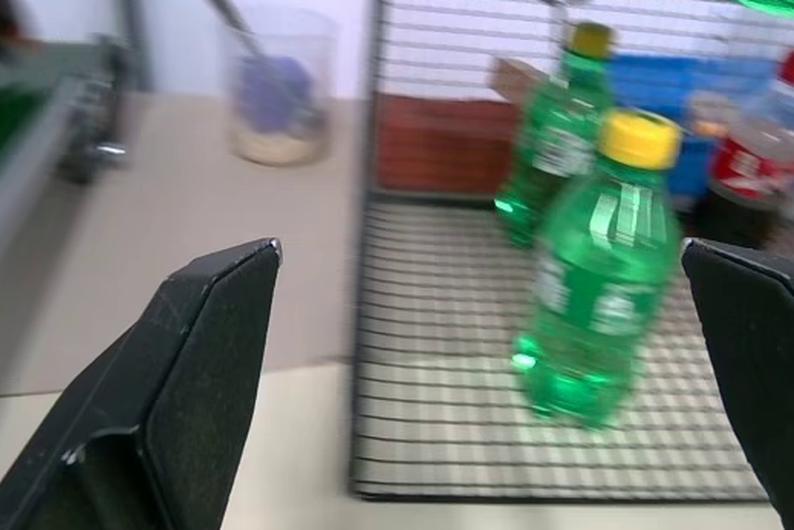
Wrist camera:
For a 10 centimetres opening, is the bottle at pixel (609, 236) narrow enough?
Yes.
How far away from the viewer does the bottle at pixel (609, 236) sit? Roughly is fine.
Maybe 26 centimetres.
